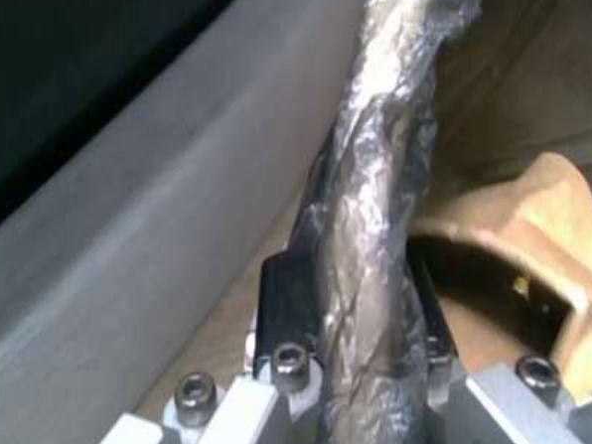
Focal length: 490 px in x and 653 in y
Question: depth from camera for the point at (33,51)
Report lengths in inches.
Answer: approximately 7.8 in

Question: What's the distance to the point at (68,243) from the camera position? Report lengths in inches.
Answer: approximately 9.7 in

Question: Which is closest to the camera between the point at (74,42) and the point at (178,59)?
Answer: the point at (74,42)

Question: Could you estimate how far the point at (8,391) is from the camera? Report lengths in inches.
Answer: approximately 10.1 in

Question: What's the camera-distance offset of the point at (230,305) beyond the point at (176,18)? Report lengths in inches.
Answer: approximately 7.1 in

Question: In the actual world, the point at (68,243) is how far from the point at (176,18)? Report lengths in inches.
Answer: approximately 4.2 in

